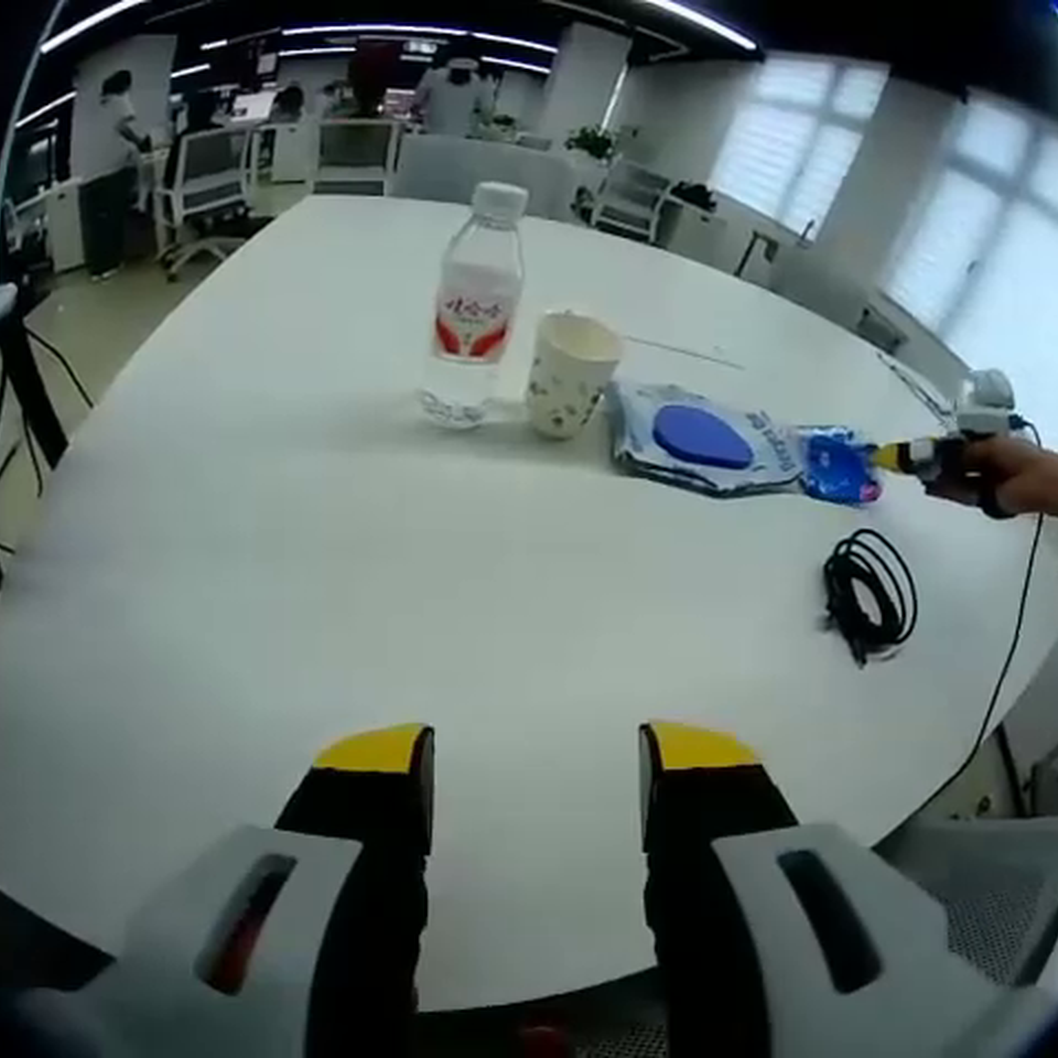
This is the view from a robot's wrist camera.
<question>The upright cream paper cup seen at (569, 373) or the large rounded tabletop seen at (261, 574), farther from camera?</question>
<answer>the upright cream paper cup</answer>
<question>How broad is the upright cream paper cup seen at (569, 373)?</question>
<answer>55 mm</answer>
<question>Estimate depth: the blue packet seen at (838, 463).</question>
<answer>429 mm</answer>
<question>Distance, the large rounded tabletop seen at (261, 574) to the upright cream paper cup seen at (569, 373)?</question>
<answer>232 mm</answer>
